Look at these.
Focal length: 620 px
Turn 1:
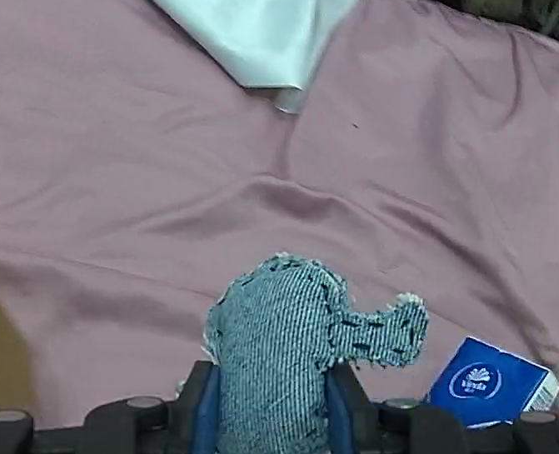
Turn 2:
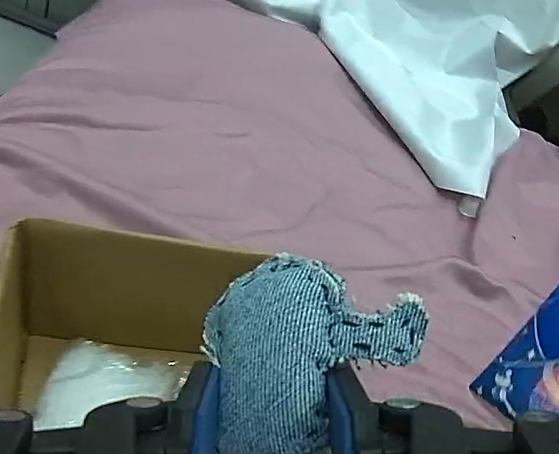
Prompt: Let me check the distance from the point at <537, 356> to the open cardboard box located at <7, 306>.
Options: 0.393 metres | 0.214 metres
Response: 0.214 metres

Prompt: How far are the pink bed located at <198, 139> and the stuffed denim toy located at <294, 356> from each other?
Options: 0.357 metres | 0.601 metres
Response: 0.357 metres

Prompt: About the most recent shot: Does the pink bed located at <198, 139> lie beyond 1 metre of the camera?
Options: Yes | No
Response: No

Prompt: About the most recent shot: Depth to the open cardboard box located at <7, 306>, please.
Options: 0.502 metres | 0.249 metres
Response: 0.249 metres

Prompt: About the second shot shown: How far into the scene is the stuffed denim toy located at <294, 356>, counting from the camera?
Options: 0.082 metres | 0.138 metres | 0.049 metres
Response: 0.138 metres

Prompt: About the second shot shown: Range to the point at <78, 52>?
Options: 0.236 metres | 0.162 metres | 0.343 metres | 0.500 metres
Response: 0.500 metres

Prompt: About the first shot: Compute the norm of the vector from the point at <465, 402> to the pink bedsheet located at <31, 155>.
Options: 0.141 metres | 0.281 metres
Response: 0.281 metres

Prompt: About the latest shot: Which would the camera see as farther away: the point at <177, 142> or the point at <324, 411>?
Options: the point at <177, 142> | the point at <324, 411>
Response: the point at <177, 142>

